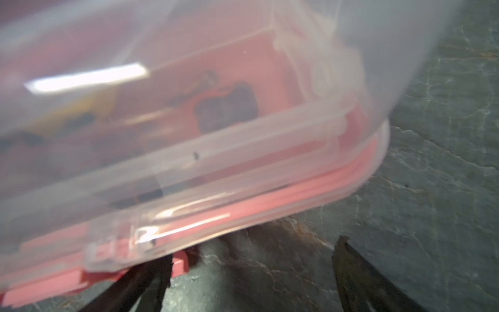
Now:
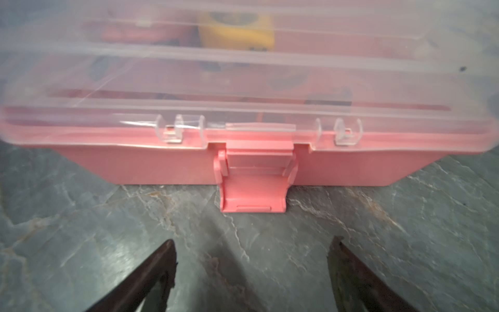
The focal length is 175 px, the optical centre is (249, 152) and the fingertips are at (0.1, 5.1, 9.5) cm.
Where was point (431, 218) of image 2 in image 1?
[367, 221]
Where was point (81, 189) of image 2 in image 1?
out of view
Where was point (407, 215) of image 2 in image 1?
[339, 227]
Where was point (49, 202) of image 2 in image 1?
out of view
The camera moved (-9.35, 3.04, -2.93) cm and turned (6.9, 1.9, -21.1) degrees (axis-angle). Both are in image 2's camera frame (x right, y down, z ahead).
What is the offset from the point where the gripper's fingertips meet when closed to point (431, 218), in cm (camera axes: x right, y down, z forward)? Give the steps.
Same point in image 1: (367, 221)
Lens distortion: small
Corrected for the turn = (367, 221) rotated by (-6.9, -1.9, 21.1) degrees = (329, 285)
Shift in x = 329 - 431 = -102 px
Pixels from centre = 329 - 249 = 80 px
Depth = (focal length * move right - pixels from centre * move ahead) / shift = (175 * (-9.35) - 80 * (-2.93)) / (-102) = (-1636.25 - (-234.4)) / (-102) = -1401.85 / (-102) = 13.7 cm
Right of the camera ≈ 14.3 cm
Down from the camera ≈ 4.9 cm
Offset = (right, down, depth) - fingertips = (14.3, 4.9, 13.7) - (0.1, 5.1, 9.5) = (14.2, -0.2, 4.2) cm
Between the fingers? no
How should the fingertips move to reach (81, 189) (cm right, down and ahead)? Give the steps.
Same point in image 1: out of view, so can't triangulate
Depth by eye ≈ 14.6 cm
Right of the camera ≈ -14.1 cm
Down from the camera ≈ 2.8 cm
Offset = (right, down, depth) - fingertips = (-14.1, 2.8, 14.6) - (0.1, 5.1, 9.5) = (-14.2, -2.3, 5.1) cm
Between the fingers? no
